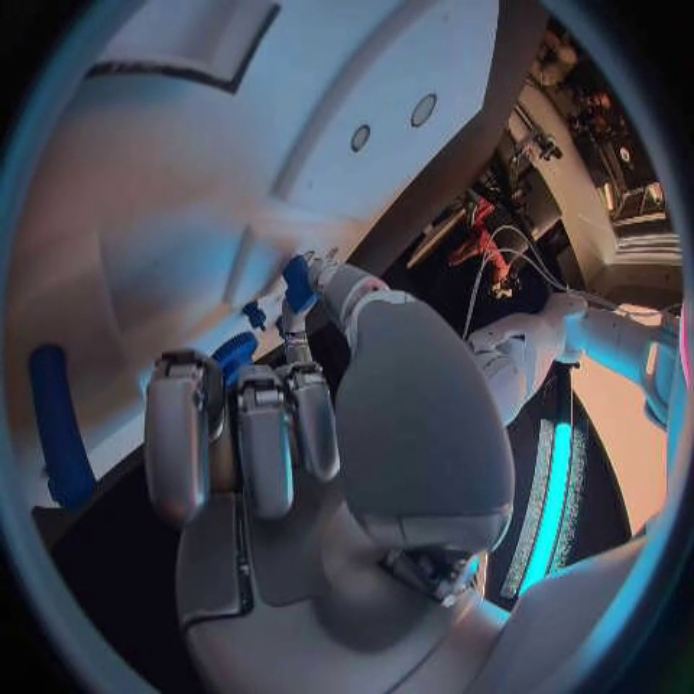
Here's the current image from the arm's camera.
Question: How far from the camera would you say point (295, 162) is?
(1) 6.7 centimetres (2) 2.7 centimetres (3) 1.7 centimetres (4) 4.2 centimetres
Answer: 1

Question: What depth does the camera see point (258, 153) at?
(1) 10.2 centimetres (2) 5.5 centimetres
Answer: 2

Question: Estimate the camera's range to point (203, 246).
(1) 14.9 centimetres (2) 3.1 centimetres (3) 6.8 centimetres (4) 1.4 centimetres
Answer: 3

Question: Which is farther away in this picture, point (243, 333) or point (284, 220)?
(1) point (284, 220) (2) point (243, 333)
Answer: 2

Question: Estimate depth: point (301, 174).
(1) 12.3 centimetres (2) 7.2 centimetres (3) 4.2 centimetres
Answer: 2

Question: In this picture, how far from the camera is point (262, 174)?
(1) 6.3 centimetres (2) 3.8 centimetres
Answer: 1

Question: Calculate the distance from point (284, 220) to point (262, 174).
Answer: 3.0 centimetres.

